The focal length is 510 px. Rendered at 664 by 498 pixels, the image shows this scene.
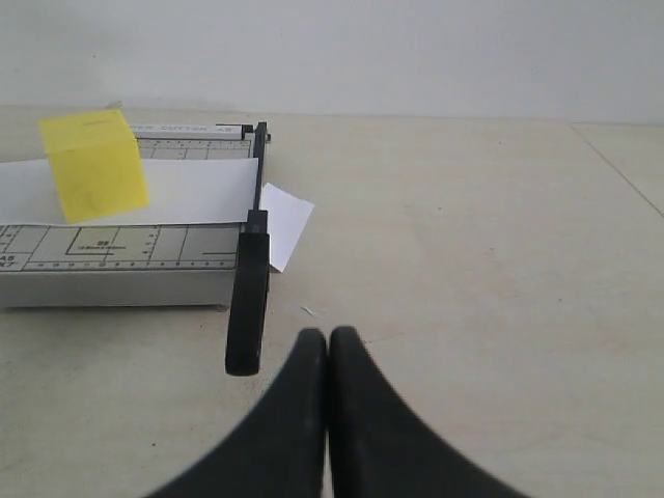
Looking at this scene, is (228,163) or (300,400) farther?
(228,163)

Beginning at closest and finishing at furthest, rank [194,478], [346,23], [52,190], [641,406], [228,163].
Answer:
[194,478] < [641,406] < [52,190] < [228,163] < [346,23]

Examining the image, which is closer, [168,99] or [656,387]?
[656,387]

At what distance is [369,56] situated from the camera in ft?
2.052

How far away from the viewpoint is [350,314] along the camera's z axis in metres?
0.376

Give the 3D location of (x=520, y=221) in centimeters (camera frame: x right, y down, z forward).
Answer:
(18.0, -0.6, 48.6)

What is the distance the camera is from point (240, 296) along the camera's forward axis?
0.282 meters

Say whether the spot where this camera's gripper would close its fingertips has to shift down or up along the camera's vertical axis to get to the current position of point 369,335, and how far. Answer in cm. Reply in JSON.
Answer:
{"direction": "down", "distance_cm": 4.4}

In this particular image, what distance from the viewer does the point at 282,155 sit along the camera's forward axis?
1.883 ft

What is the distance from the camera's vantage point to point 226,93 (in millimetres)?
652

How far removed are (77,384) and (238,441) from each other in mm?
293

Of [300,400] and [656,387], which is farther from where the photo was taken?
[656,387]

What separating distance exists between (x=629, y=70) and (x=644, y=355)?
0.430m

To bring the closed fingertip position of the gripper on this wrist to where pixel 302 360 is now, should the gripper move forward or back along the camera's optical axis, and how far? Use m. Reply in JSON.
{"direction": "back", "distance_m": 0.022}

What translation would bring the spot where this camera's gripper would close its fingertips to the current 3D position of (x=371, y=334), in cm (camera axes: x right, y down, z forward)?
(3.0, 4.4, 24.2)

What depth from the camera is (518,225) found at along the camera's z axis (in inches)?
18.90

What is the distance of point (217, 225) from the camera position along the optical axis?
397 mm

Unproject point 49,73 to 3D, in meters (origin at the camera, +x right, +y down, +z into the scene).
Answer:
(-0.344, -0.189, 0.632)

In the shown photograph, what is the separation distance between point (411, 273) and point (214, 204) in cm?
17.1

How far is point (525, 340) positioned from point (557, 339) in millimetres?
24

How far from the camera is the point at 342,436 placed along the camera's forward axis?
84mm

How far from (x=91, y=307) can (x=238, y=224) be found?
0.120m

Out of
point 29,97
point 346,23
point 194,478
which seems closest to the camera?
point 194,478

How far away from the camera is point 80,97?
65.2 centimetres

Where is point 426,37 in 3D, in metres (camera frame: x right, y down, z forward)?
(0.115, -0.226, 0.612)

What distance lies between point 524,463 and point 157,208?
31.3 cm

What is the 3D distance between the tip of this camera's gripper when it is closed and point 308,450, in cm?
5.0
